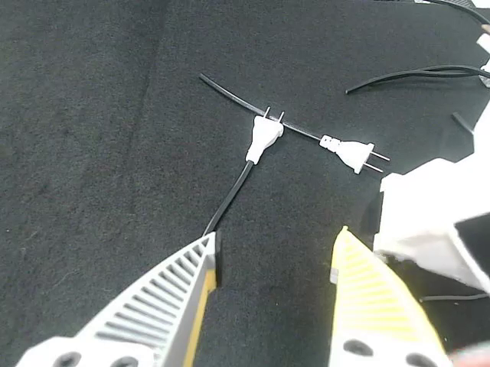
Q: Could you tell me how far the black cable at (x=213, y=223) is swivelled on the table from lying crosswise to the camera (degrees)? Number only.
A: 63
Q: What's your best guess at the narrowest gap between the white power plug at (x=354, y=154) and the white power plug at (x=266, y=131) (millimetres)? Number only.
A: 29
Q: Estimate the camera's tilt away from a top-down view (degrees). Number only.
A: 32
